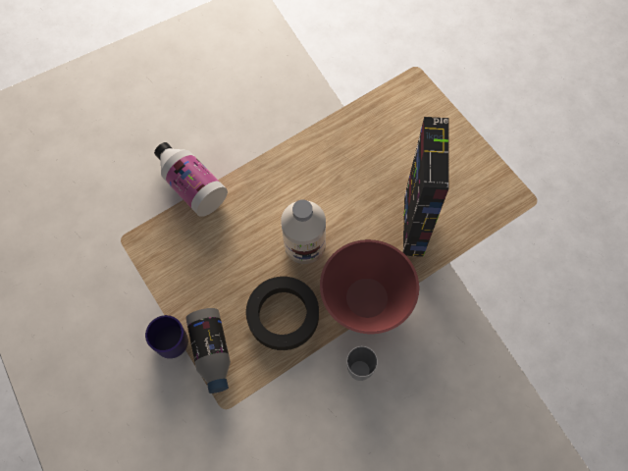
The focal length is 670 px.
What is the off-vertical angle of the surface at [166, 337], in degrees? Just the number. 90
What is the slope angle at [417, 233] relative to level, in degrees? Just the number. 90
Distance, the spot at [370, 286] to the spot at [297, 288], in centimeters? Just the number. 12
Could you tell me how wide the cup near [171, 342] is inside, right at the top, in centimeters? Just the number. 5
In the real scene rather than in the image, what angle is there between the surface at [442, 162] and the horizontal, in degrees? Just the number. 0
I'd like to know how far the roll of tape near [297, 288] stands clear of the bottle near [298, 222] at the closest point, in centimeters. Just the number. 3
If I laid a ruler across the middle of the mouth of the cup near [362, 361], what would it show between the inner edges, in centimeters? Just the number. 4
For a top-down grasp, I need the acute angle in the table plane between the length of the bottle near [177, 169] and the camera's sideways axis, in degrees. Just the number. 47
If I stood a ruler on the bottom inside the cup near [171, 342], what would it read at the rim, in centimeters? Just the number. 4
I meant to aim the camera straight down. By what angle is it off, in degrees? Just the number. 23
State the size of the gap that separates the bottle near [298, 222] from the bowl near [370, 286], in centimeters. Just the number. 3
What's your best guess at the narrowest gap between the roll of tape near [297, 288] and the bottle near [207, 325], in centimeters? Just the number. 4
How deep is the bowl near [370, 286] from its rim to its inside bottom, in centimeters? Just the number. 6
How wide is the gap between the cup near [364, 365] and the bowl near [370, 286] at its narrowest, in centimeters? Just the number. 2
